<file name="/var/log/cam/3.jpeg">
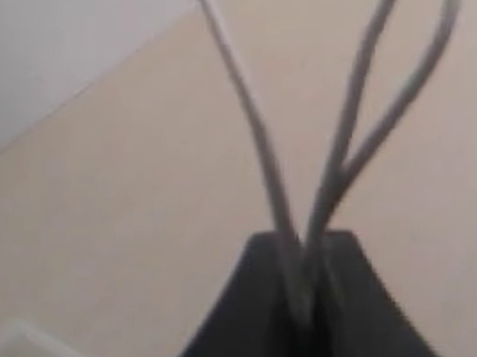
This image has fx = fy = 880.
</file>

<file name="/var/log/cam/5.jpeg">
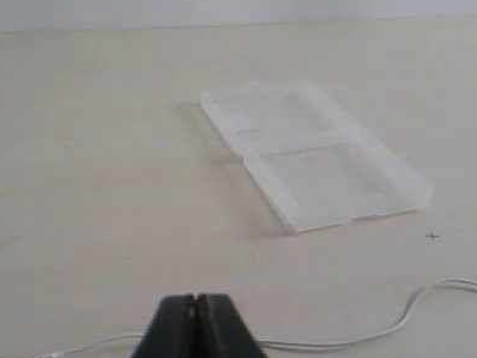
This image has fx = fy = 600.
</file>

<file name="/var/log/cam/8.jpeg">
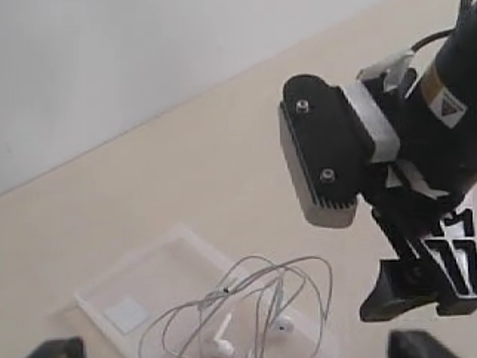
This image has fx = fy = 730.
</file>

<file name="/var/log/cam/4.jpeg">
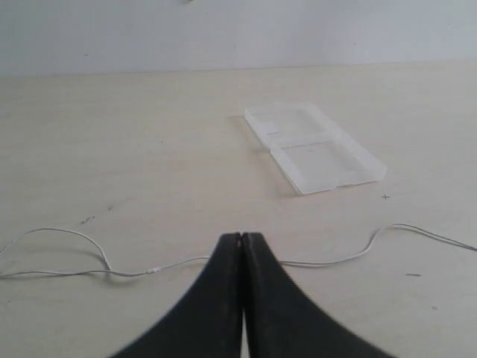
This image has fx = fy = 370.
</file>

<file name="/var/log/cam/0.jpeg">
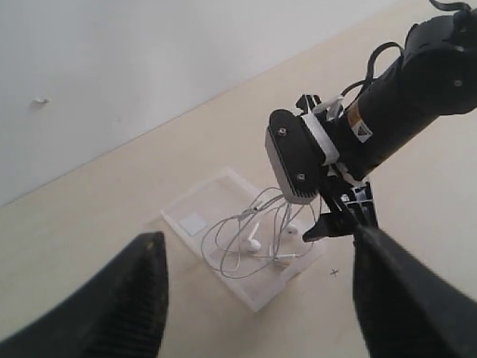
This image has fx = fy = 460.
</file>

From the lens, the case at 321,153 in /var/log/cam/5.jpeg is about 501 millimeters away.
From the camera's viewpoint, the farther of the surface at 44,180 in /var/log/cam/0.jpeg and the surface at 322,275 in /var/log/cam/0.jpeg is the surface at 44,180 in /var/log/cam/0.jpeg.
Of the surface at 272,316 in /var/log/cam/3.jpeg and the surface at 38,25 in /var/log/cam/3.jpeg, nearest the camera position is the surface at 272,316 in /var/log/cam/3.jpeg.
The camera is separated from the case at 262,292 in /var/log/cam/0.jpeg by 499 millimeters.
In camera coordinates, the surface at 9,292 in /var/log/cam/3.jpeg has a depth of 674 millimeters.
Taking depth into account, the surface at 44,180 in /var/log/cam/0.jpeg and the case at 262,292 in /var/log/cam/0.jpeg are 371 millimeters apart.
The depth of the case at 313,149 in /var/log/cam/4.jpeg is 487 millimeters.
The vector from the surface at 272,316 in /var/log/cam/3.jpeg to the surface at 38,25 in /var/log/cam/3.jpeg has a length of 720 millimeters.
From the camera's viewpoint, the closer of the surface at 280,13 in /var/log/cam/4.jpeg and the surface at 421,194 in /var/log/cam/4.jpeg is the surface at 421,194 in /var/log/cam/4.jpeg.
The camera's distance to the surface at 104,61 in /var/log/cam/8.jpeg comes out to 701 millimeters.
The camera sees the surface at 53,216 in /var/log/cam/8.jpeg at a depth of 669 millimeters.
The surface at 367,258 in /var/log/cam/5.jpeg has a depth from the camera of 405 millimeters.
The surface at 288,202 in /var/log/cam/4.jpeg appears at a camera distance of 399 millimeters.
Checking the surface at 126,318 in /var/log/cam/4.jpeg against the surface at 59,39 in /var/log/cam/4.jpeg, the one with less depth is the surface at 126,318 in /var/log/cam/4.jpeg.
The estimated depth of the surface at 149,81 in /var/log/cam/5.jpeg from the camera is 571 millimeters.
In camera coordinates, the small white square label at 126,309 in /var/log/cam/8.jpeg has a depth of 571 millimeters.
